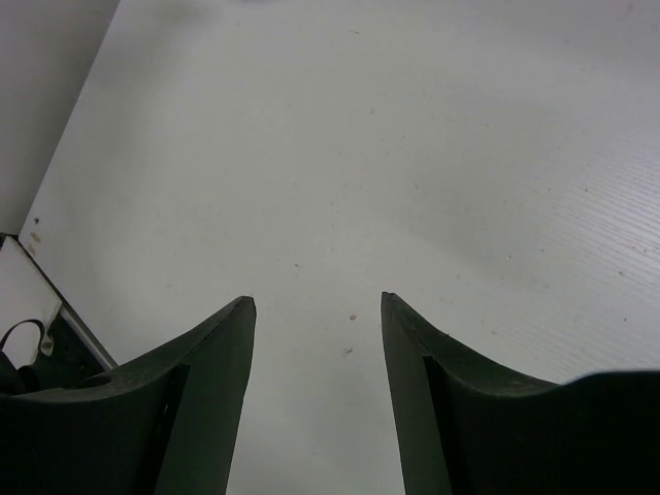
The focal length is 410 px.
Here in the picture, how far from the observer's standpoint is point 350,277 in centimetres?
33.5

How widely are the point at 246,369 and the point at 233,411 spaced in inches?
0.71

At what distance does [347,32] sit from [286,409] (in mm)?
340

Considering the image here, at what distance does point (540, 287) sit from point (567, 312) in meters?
0.022

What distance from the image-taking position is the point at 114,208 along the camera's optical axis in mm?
503

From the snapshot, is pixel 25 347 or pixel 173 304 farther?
pixel 25 347

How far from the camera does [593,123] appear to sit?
265 millimetres

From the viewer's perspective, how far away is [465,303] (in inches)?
11.37

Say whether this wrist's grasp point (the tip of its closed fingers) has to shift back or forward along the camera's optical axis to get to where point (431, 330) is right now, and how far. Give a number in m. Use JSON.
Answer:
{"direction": "back", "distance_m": 0.044}

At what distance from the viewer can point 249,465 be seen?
0.358 meters

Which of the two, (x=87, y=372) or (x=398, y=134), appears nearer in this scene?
(x=398, y=134)

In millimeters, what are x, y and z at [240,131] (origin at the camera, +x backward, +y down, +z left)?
(-417, -122, 93)

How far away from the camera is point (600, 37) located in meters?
0.269

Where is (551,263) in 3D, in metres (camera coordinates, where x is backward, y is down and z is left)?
(-0.266, 0.009, -0.144)

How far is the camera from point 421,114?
32.4 cm

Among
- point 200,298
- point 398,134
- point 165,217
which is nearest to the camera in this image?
point 398,134

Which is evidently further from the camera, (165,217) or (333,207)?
(165,217)

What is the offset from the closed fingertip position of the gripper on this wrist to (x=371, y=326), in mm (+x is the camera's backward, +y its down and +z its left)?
(-171, 40, -36)

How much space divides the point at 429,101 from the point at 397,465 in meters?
0.278

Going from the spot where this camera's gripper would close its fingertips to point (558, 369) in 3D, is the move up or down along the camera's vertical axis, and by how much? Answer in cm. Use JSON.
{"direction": "down", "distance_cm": 5.6}

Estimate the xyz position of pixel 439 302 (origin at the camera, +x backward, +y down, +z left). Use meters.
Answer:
(-0.298, 0.038, -0.079)

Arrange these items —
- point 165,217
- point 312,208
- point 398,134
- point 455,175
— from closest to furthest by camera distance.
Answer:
1. point 455,175
2. point 398,134
3. point 312,208
4. point 165,217

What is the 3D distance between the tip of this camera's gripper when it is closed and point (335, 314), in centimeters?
19.1

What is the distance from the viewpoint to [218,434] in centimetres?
9.9

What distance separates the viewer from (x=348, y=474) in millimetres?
313

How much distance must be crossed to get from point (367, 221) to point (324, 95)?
12.9cm

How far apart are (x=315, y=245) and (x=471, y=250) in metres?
0.132
